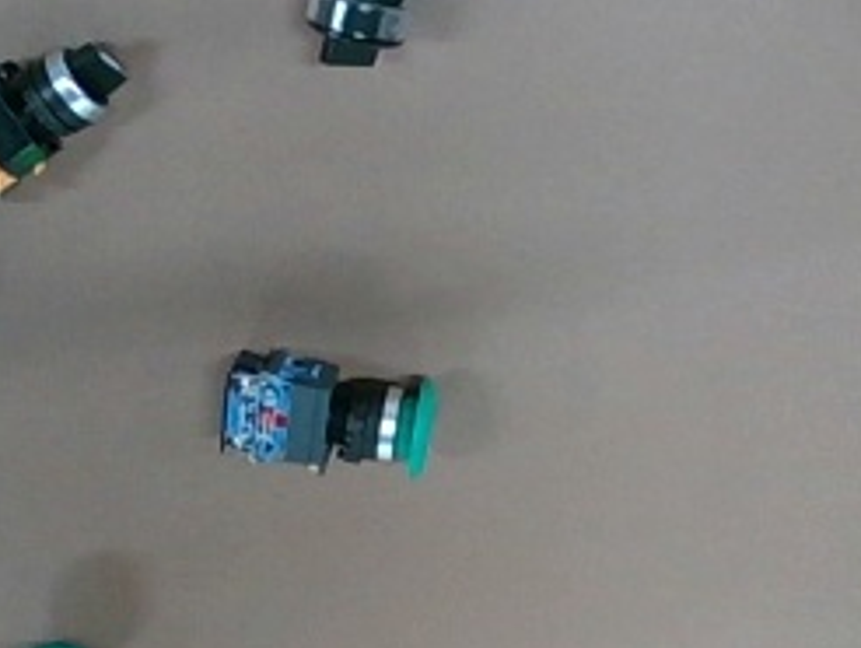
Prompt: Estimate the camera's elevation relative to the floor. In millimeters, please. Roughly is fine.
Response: 489

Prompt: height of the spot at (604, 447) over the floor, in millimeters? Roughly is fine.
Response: 0

